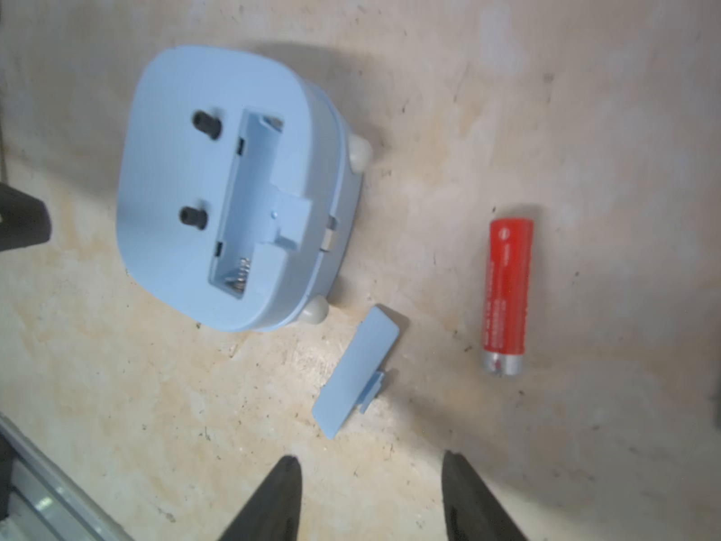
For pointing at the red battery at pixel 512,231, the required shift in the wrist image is up.
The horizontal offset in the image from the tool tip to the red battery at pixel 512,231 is 4.3 cm to the right.
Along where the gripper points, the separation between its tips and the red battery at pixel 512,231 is 3.0 cm.
